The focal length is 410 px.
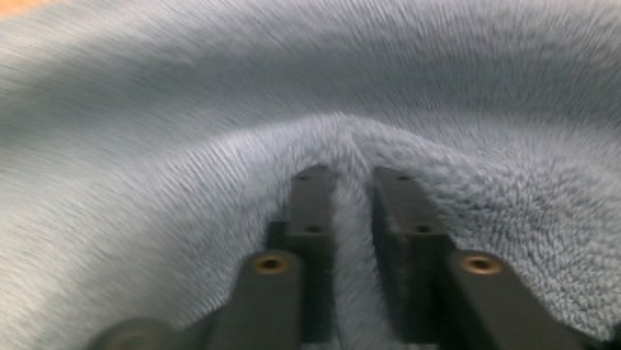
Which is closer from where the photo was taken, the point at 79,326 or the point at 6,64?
the point at 79,326

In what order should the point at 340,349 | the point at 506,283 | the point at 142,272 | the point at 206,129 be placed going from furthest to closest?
1. the point at 206,129
2. the point at 142,272
3. the point at 340,349
4. the point at 506,283

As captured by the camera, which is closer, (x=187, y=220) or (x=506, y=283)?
(x=506, y=283)

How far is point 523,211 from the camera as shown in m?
0.11

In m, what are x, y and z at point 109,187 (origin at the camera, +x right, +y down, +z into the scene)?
(-0.075, 0.005, 0.151)

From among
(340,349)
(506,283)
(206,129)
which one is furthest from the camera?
(206,129)

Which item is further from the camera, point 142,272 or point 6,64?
point 6,64

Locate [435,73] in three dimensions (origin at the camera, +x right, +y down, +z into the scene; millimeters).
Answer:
(45, -37, 146)

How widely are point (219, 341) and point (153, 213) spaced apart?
88mm

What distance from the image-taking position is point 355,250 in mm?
111

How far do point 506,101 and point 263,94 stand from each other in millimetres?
90

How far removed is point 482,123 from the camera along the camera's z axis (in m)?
0.14

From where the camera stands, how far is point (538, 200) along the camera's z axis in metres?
0.11

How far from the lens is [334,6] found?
15.5 centimetres

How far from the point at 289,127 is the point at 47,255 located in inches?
3.64

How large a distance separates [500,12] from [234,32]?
0.322ft

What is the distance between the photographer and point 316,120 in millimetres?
152

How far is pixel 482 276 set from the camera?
7.0 cm

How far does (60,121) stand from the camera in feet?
0.54

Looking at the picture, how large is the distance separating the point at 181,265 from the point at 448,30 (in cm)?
11.8

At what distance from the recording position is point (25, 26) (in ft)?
0.58

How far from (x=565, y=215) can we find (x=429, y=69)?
0.07 m

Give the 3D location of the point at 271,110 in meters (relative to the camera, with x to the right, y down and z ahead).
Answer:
(-0.016, -0.026, 0.162)
